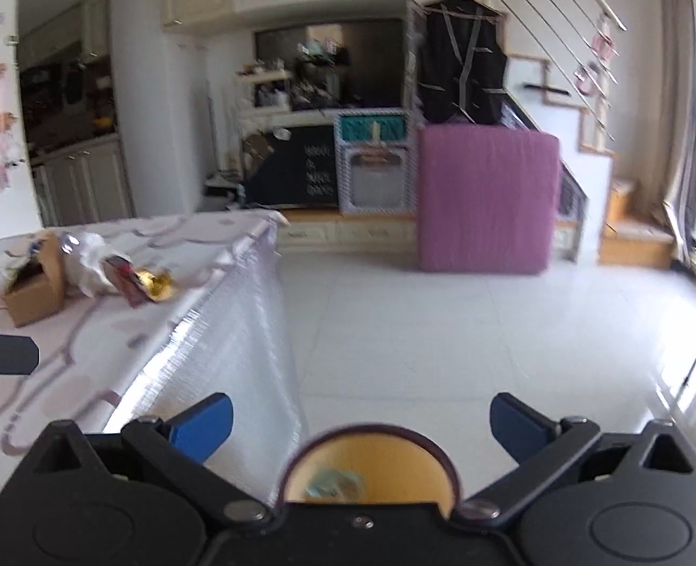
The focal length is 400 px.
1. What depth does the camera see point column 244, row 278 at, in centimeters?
Point column 244, row 278 sits about 59.9 cm away.
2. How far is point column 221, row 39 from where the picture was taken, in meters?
Roughly 2.252 m from the viewpoint.
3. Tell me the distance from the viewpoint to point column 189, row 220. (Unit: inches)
Around 29.8 in.
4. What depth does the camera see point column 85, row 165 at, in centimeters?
The camera is 232.9 cm from point column 85, row 165.
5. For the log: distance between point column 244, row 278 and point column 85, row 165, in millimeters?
The distance is about 2592 mm.
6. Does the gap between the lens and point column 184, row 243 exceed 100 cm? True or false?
false
